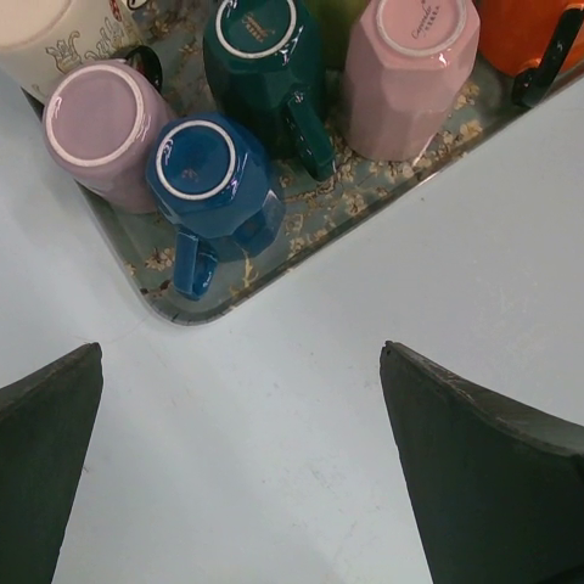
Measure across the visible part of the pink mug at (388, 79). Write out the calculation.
True span ≈ 7.1 cm
Edges: (343, 78), (465, 81)
Span in pixels = √((465 - 343)² + (81 - 78)²) = 122 px
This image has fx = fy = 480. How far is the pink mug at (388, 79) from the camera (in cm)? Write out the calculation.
Depth = focal length · true span / span in pixels = 480 · 7.1 / 122 = 27.9 cm
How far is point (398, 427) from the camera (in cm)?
13.3
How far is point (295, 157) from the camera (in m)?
0.375
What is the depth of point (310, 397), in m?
0.360
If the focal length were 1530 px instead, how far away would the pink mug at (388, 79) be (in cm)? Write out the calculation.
Depth = focal length · true span / span in pixels = 1530 · 7.1 / 122 = 89.0 cm
